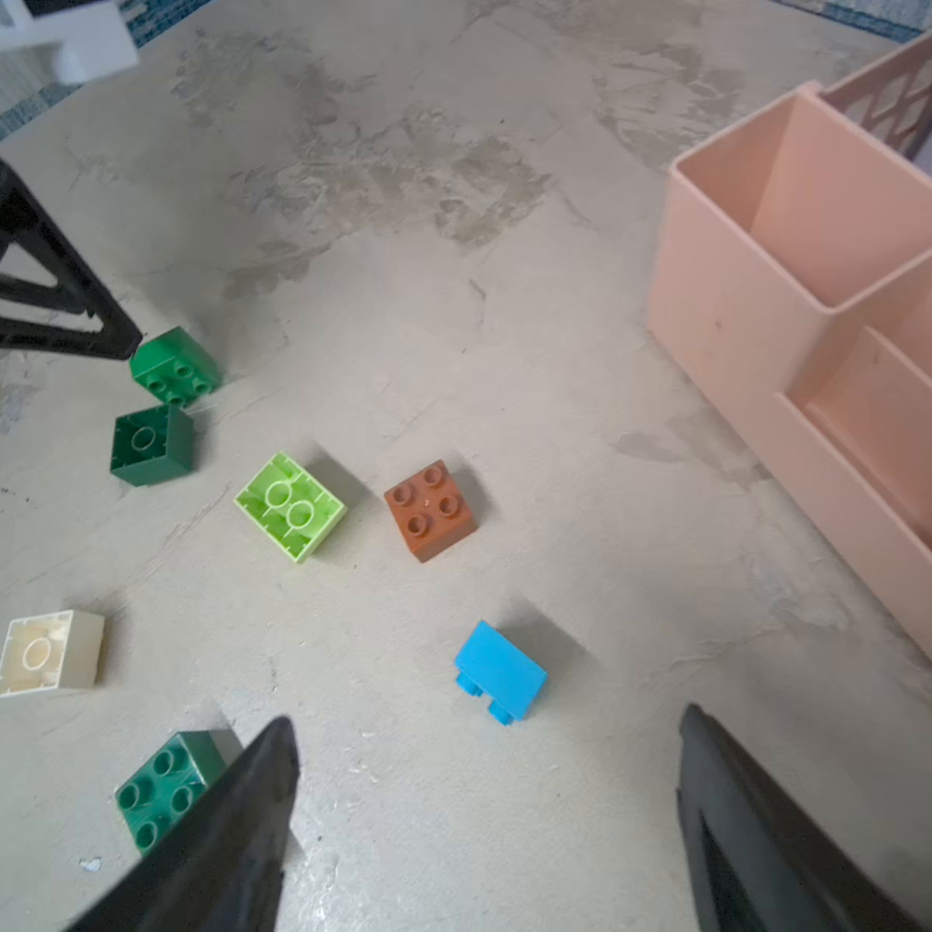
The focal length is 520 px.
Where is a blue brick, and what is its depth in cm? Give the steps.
Location: (495, 671)
Edge pixels: (463, 647), (531, 703)
Span in the image = sqrt((531 - 463)^2 + (703 - 647)^2) = 88 px
Physical span ≈ 3.1 cm
Depth = focal length * physical span / span in the image = 520 * 3.1 / 88 = 18.3 cm
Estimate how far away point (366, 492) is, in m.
0.269
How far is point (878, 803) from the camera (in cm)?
19.1
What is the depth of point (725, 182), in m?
0.225
